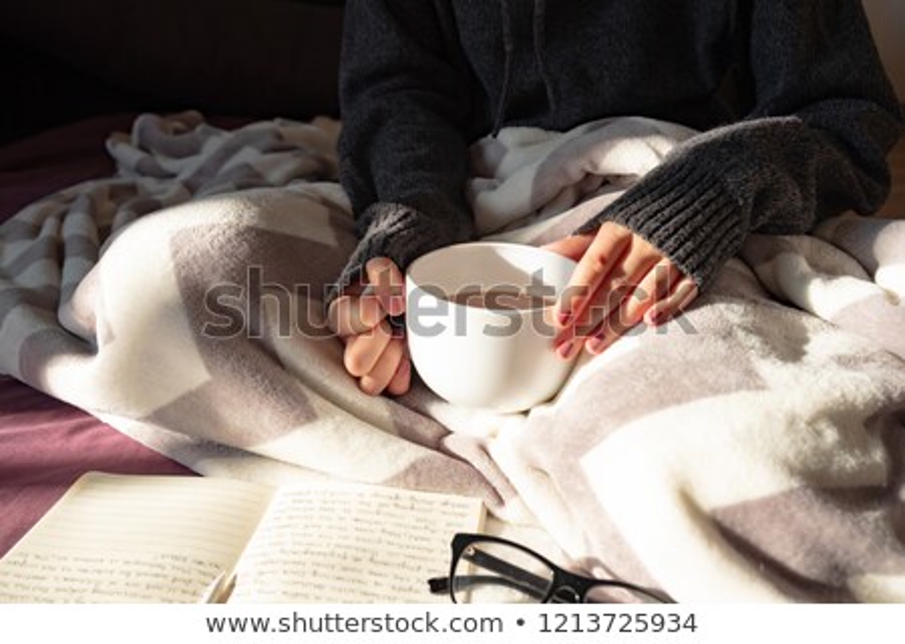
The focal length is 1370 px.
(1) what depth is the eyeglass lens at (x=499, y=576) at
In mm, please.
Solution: 784 millimetres.
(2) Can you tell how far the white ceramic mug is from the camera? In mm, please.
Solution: 799 millimetres.
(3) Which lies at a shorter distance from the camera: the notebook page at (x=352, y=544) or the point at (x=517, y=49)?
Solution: The notebook page at (x=352, y=544).
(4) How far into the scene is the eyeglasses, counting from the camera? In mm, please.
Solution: 777 millimetres.
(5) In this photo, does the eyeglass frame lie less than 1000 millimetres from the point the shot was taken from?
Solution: Yes.
